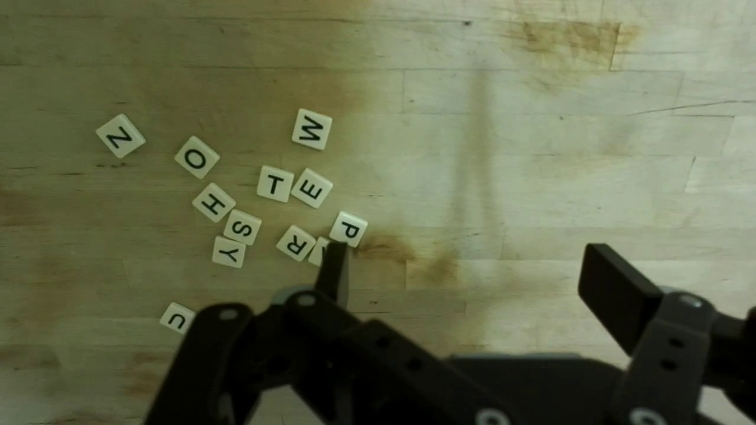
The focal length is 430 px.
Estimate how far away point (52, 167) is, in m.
0.251
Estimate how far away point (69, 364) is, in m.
0.313
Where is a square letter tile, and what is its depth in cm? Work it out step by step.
Pixel: (121, 137)
Edges: (108, 147), (134, 125)
Apparent span = √((134 - 108)² + (147 - 125)²) = 34 px
True span ≈ 2.0 cm
Distance from the camera = focal length · true span / apparent span = 430 · 2.0 / 34 = 25.3 cm
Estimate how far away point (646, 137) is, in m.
0.244
